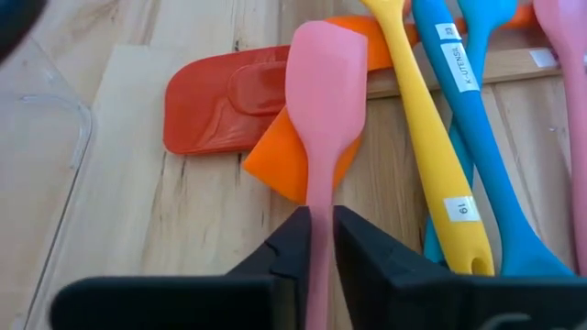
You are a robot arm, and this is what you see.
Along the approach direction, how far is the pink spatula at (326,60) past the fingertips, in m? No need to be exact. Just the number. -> 0.05
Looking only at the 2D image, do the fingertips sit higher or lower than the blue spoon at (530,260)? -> higher
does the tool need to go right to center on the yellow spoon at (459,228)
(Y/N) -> Y
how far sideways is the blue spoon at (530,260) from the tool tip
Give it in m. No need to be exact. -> 0.08 right
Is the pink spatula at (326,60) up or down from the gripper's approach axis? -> up
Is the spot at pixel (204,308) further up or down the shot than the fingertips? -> down
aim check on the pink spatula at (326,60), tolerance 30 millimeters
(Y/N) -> N
